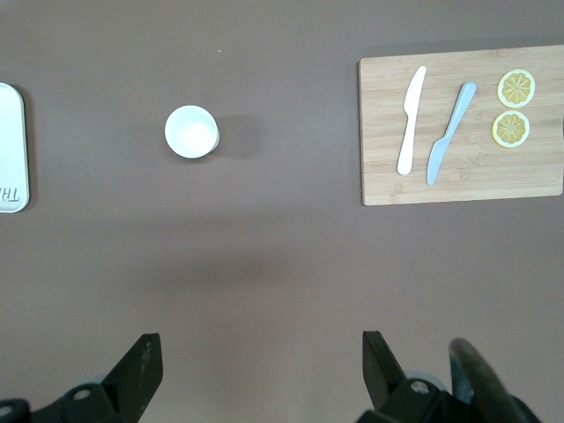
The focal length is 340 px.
By my estimate, the surface at (373, 145) is 562 mm from the camera.
The distance from the camera to the surface at (272, 322) comes out to 619 mm.
The picture puts the surface at (50, 261) at a depth of 617 mm.
